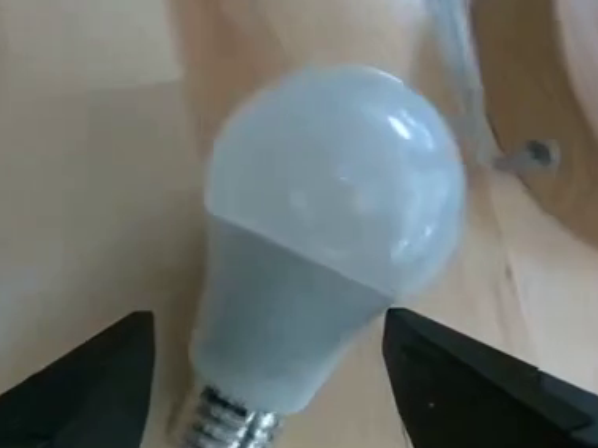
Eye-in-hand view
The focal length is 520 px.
Camera-to-lightbulb seen at (326, 224) range? Round it. Answer: approx. 0.11 m
what correction lines the end effector up with the lightbulb seen at (326, 224)? horizontal and vertical
Round it. Answer: right: 0.01 m, up: 0.02 m
